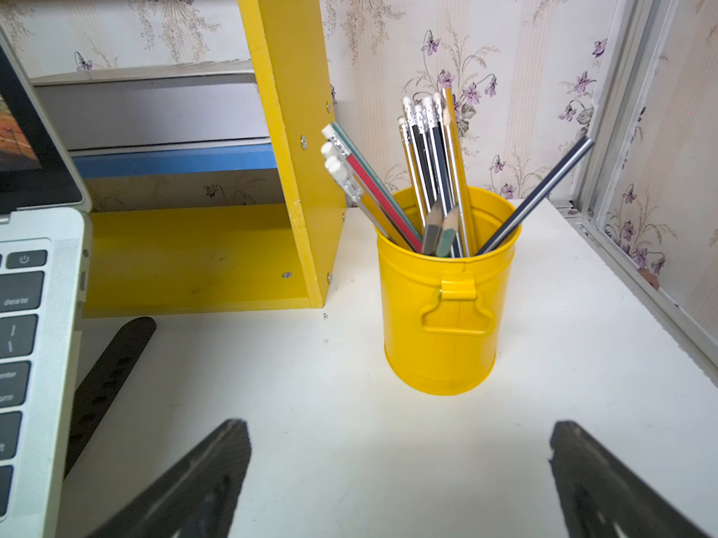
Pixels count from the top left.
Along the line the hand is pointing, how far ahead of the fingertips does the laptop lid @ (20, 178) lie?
Roughly 79 mm ahead of the tips.
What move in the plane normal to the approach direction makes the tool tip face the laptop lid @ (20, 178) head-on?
Go 170 mm left and 53 mm up.
